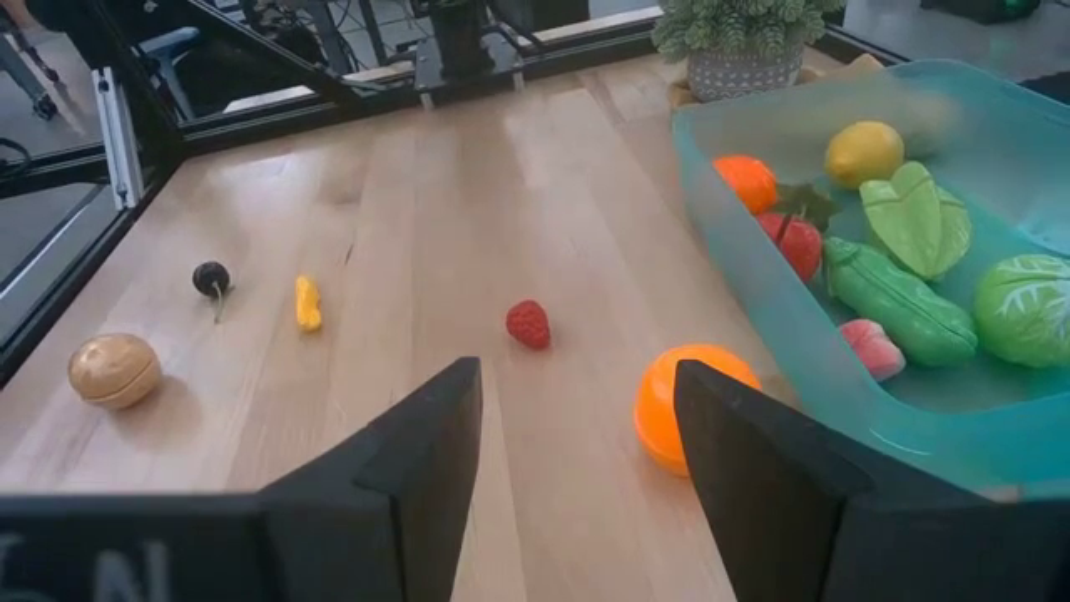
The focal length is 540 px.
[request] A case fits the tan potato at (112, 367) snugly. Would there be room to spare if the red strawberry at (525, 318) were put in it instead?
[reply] Yes.
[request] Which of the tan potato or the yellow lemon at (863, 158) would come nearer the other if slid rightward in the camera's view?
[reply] The tan potato.
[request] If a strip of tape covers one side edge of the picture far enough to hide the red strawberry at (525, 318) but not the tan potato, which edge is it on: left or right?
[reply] Right.
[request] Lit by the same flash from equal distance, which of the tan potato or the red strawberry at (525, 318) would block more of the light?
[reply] The tan potato.
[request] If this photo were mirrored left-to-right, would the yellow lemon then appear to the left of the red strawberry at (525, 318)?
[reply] Yes.
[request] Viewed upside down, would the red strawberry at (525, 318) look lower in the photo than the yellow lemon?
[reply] No.
